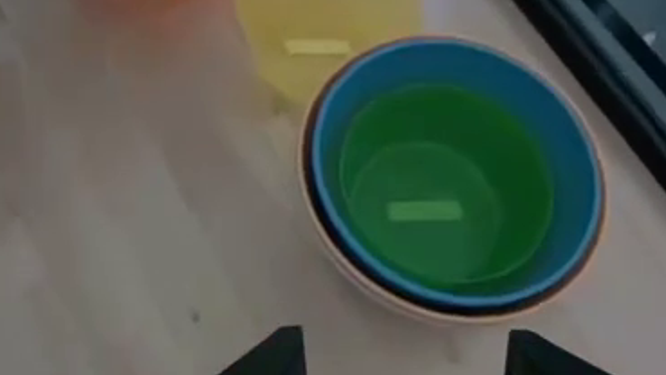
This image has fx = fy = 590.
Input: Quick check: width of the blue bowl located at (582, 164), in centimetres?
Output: The blue bowl located at (582, 164) is approximately 15.2 cm in width.
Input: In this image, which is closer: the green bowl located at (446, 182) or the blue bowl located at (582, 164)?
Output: Of the green bowl located at (446, 182) and the blue bowl located at (582, 164), nearest the camera position is the blue bowl.
